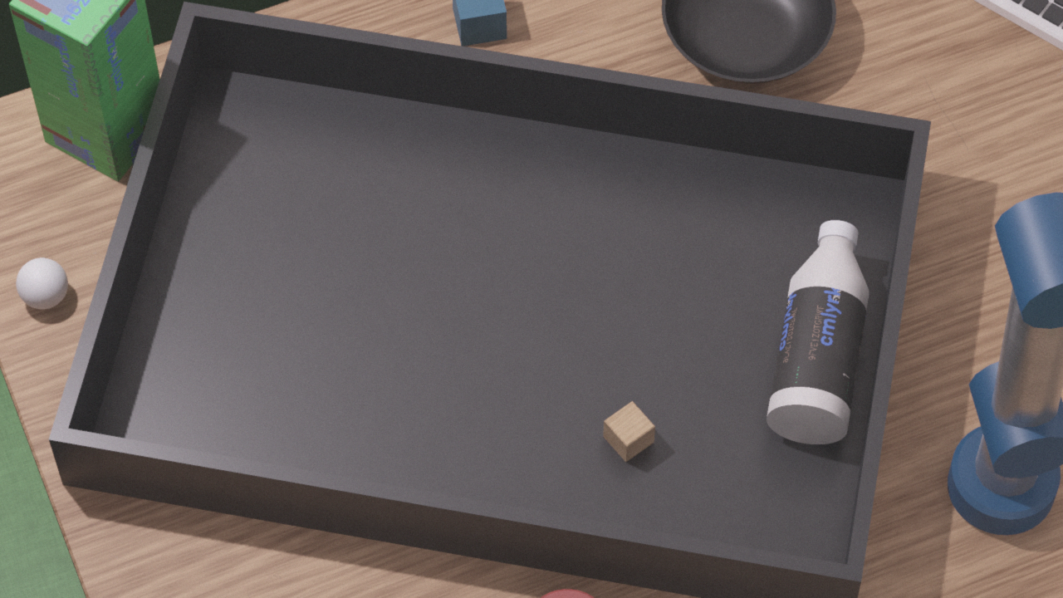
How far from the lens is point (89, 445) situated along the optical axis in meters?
2.174

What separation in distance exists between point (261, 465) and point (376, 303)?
20.6 cm

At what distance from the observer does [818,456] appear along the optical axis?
7.381ft

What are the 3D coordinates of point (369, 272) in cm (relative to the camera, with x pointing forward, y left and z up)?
(233.0, 12.7, 2.1)

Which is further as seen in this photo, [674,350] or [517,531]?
[674,350]

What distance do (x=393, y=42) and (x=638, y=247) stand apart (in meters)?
0.253

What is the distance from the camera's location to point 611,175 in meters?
2.375

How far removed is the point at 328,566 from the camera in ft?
7.243

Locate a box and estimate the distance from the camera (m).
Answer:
(90, 75), 2.249 m

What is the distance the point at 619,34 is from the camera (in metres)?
2.447

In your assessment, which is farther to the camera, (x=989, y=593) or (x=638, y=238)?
(x=638, y=238)

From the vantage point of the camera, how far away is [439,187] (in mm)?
2370

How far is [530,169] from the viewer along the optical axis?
2.378m

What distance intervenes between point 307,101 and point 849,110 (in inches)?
17.32

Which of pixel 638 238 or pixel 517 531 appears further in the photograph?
pixel 638 238

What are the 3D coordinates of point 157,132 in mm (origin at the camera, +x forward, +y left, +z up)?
(2310, 291, 129)

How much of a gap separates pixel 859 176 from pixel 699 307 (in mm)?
179

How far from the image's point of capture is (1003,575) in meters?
2.203
